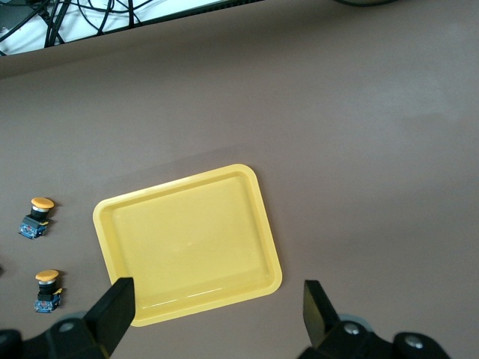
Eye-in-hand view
What's the actual width across the yellow tray (centimetres)? Use a full sentence.
The estimated width of the yellow tray is 33.4 cm.

Camera-to-yellow tray range (centimetres)? Use a full sentence.
The yellow tray appears at a camera distance of 56.5 cm.

